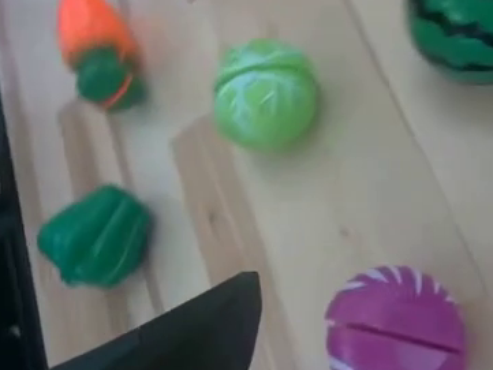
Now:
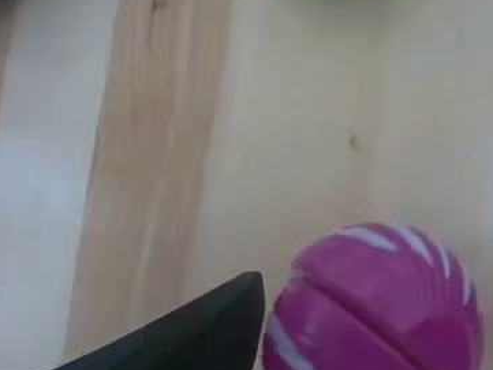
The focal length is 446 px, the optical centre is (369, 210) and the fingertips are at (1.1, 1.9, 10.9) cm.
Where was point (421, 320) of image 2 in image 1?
[391, 313]
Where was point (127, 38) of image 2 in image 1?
[206, 243]
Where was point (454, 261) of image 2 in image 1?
[405, 271]
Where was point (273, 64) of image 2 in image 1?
[282, 215]
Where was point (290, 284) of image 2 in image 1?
[326, 330]
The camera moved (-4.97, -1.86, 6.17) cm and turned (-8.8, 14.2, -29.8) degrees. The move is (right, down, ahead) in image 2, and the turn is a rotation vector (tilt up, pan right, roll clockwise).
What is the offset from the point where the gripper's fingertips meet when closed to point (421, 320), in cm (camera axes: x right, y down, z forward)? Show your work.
Same point in image 1: (391, 313)
Lens distortion: small
With the camera's turn undone = (391, 313) rotated by (8.8, -14.2, 29.8) degrees = (247, 216)
Parallax in x = 247 - 421 = -174 px
Pixels from centre = 247 - 369 = -122 px
Depth = (focal length * move right - pixels from centre * move ahead) / parallax = (446 * (-4.97) - (-122) * 6.17) / (-174) = (-2216.62 - (-752.74)) / (-174) = -1463.88 / (-174) = 8.4 cm
Right of the camera = (x - centre x) * depth / focal length = (421 - 369) * 8.4 / 446 = 1.0 cm
Down from the camera = (y - centre y) * depth / focal length = (320 - 210) * 8.4 / 446 = 2.1 cm
Offset = (right, down, depth) - fingertips = (1.0, 2.1, 8.4) - (1.1, 1.9, 10.9) = (-0.1, 0.2, -2.5) cm
If I closed now, would that point be between the fingertips? yes
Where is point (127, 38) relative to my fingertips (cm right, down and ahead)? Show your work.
Same point in image 1: (206, 243)
Lens distortion: small
With the camera's turn undone = (206, 243) rotated by (8.8, -14.2, 29.8) degrees = (91, 47)
Parallax in x = 91 - 127 = -36 px
Pixels from centre = 91 - 369 = -278 px
Depth = (focal length * move right - pixels from centre * move ahead) / parallax = (446 * (-4.97) - (-278) * 6.17) / (-36) = (-2216.62 - (-1715.26)) / (-36) = -501.36 / (-36) = 13.9 cm
Right of the camera = (x - centre x) * depth / focal length = (127 - 369) * 13.9 / 446 = -7.5 cm
Down from the camera = (y - centre y) * depth / focal length = (38 - 210) * 13.9 / 446 = -5.4 cm
Offset = (right, down, depth) - fingertips = (-7.5, -5.4, 13.9) - (1.1, 1.9, 10.9) = (-8.6, -7.3, 3.0) cm
If I closed now, would that point be between the fingertips? no
